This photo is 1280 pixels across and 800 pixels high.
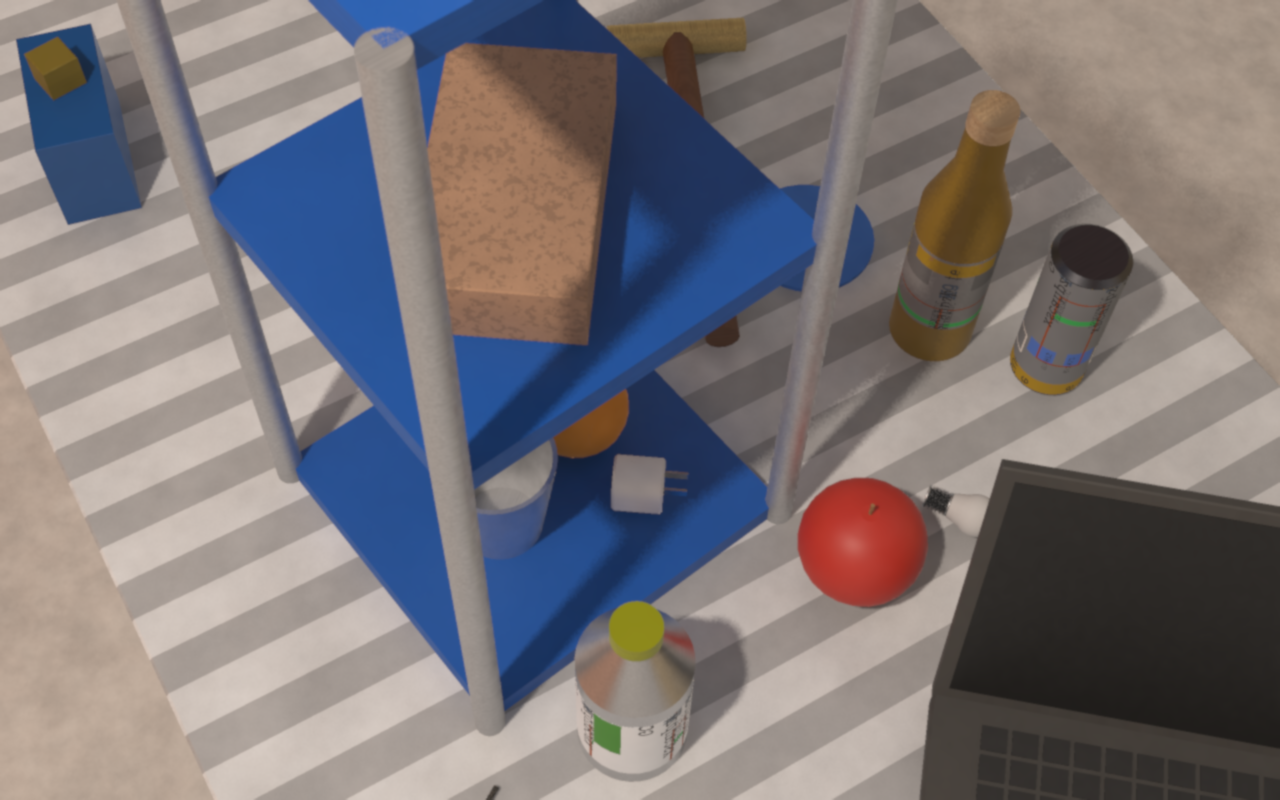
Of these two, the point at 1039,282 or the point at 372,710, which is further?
the point at 1039,282

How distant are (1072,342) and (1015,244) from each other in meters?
0.153

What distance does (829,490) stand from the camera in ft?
3.392

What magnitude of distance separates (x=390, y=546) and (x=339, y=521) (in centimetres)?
3.9

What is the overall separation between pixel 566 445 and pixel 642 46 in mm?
394

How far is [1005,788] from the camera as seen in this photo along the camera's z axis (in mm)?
985

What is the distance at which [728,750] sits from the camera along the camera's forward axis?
39.65 inches

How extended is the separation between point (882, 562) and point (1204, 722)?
21.6cm

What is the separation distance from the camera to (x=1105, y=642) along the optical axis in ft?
3.141

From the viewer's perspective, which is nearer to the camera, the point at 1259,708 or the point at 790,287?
the point at 1259,708

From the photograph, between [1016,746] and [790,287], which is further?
[790,287]

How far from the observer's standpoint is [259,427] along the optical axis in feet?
3.688

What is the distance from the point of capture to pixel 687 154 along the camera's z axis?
870 millimetres

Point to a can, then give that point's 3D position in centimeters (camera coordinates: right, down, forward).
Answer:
(1070,308), at (28.0, -5.9, 106.2)

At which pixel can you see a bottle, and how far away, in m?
(633, 691), 0.899 m

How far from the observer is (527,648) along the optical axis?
40.26 inches

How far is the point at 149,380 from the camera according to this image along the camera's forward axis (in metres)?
1.143

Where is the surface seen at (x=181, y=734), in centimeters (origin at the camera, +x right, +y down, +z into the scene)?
(-55.4, 40.4, 197.3)

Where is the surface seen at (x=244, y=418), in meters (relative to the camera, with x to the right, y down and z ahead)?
(-0.273, 0.013, 1.128)
